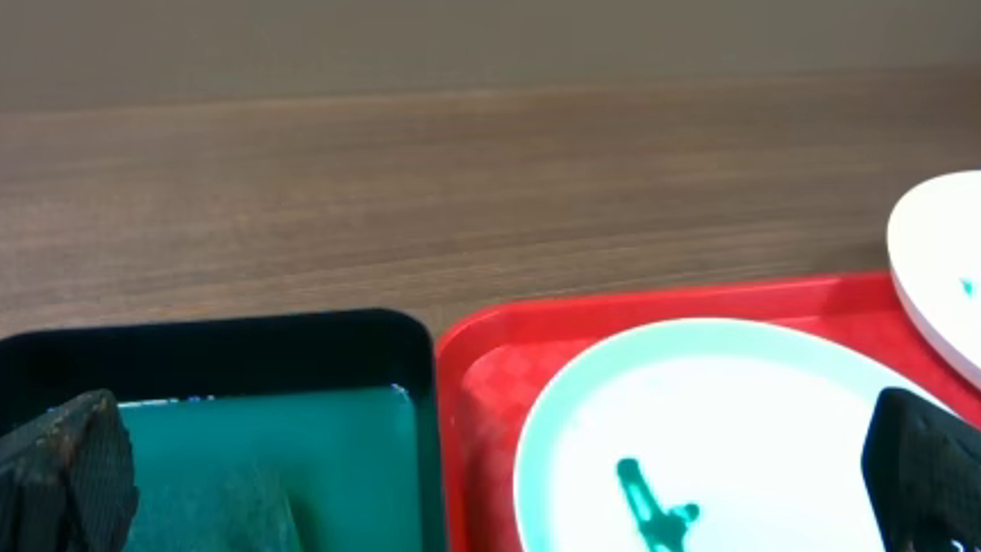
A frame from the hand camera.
Input: find the forward offset of the filmy plate @ (693, 432) from the fingertips along the approach axis
Report lengths in centimetres. Number only.
Output: 15.6
Input: How should I move — left/right, up/down — so the gripper aims at the filmy plate @ (693, 432), in centimetres? Number only. Count right and up as positive.
Output: 8.0, -16.0
